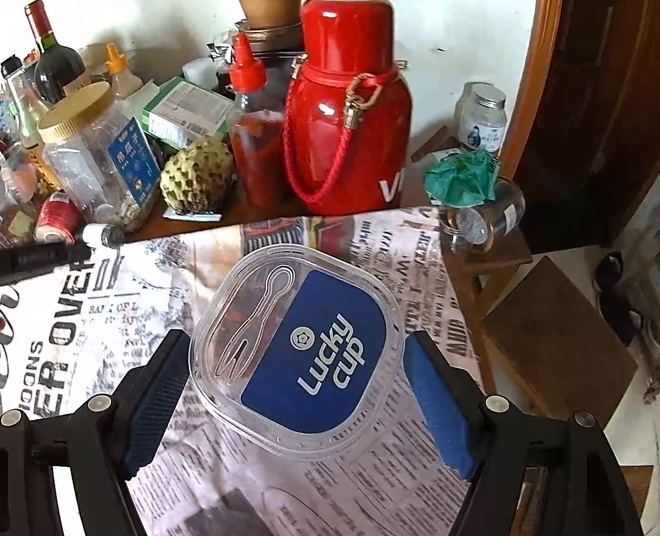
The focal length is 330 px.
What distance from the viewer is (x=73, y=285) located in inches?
10.96

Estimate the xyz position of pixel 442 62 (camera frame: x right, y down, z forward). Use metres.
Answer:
(0.215, -0.367, 0.500)

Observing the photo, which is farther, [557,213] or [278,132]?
[557,213]

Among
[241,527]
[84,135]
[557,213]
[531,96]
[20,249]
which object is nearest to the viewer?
[20,249]

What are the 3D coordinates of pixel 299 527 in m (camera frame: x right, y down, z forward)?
(-0.015, 0.173, 0.172)

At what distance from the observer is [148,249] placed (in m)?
0.30

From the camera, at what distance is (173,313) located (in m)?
0.26

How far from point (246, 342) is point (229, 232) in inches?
8.19

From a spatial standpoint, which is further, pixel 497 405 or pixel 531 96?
pixel 531 96

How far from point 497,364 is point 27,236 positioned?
73.5 centimetres

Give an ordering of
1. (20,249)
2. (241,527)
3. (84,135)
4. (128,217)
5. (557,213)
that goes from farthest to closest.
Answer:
(557,213) > (128,217) > (84,135) > (241,527) > (20,249)

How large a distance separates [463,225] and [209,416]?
506 millimetres

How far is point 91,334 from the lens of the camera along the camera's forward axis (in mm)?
250

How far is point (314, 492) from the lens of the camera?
186mm

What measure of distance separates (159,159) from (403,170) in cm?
28.3

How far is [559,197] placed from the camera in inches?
43.65

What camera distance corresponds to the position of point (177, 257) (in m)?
0.30

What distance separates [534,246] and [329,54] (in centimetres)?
130.6

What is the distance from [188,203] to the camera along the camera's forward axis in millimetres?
293

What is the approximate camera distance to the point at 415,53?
48.4 cm

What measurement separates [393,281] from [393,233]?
0.04 metres

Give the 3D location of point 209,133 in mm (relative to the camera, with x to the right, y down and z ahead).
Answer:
(-137, -155, 343)

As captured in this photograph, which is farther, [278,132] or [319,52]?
[278,132]
